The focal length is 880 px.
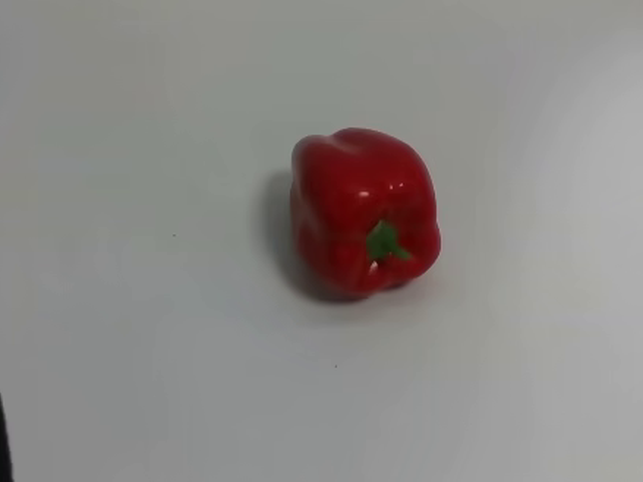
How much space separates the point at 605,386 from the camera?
0.427m

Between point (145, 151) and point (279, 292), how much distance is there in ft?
0.429

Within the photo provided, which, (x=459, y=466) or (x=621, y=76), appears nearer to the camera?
(x=459, y=466)

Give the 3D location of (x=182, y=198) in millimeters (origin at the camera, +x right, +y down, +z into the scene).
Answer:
(-79, -24, 501)

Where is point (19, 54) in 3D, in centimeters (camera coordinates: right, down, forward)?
(-19.7, -12.2, 57.9)

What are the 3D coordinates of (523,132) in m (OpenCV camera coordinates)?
(0.123, -0.066, 0.540)

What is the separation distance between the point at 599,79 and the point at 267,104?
21.5cm

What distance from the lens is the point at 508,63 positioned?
0.582m

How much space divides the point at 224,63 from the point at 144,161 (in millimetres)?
100

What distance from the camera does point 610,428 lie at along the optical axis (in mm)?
413

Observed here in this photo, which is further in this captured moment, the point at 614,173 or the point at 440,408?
the point at 614,173

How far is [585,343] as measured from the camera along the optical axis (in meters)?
0.443

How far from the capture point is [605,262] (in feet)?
1.560

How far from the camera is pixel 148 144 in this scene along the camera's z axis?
52.8cm

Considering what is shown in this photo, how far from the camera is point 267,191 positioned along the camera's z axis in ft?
1.656

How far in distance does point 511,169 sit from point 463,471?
19.6cm

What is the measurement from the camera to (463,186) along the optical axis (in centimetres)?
51.1

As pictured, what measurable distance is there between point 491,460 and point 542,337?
2.95 inches

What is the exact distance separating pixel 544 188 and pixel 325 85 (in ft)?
0.503

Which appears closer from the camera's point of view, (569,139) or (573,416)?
(573,416)

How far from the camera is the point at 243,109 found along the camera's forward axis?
549 mm
